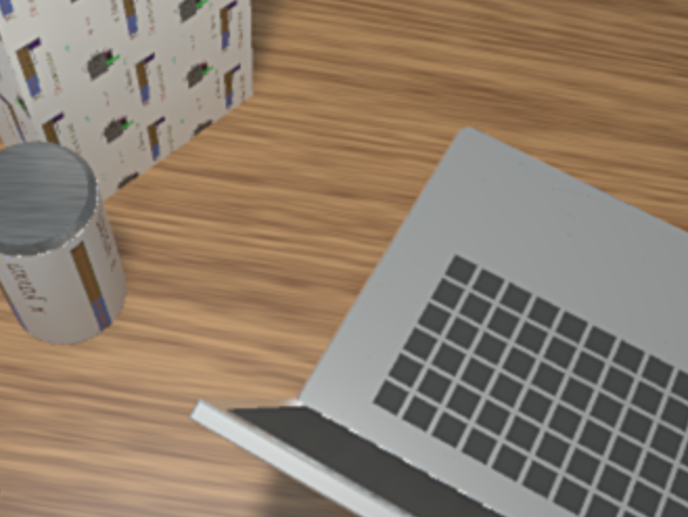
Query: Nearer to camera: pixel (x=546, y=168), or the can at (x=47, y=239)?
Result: can at (x=47, y=239)
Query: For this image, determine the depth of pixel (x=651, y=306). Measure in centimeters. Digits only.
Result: 60.1
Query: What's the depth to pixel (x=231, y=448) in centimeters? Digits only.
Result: 55.6
